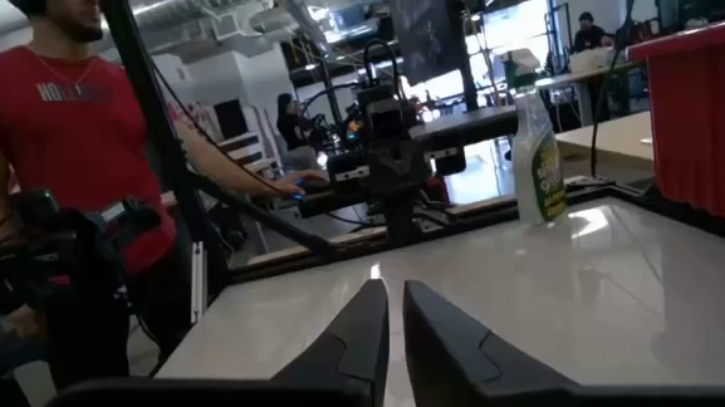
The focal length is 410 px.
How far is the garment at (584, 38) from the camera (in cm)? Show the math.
True span ≈ 27.9 cm
Opposite edges: (574, 41), (604, 34)
Span in pixels = √((604 - 574)² + (41 - 34)²) = 31 px
Depth = focal length · true span / span in pixels = 410 · 27.9 / 31 = 369.0 cm
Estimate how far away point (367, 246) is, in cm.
74.6
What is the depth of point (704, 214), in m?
0.505
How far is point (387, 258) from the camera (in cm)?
71.3
